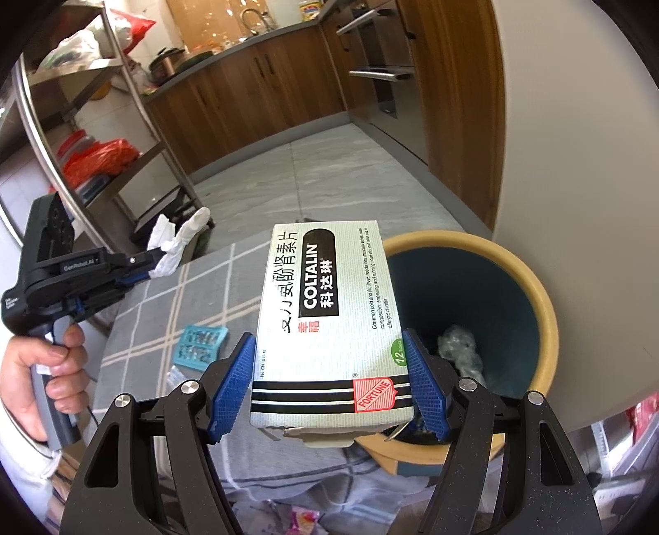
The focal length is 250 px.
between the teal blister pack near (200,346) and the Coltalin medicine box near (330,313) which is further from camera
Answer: the teal blister pack
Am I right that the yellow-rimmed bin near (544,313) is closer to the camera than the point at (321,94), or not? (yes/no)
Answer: yes
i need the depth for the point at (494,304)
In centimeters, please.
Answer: 27.8 cm
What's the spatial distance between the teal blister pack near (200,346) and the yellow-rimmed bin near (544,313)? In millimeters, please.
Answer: 421 mm
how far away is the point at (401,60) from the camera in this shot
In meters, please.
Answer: 0.493 m
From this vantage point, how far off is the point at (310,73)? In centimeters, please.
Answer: 120.4 cm
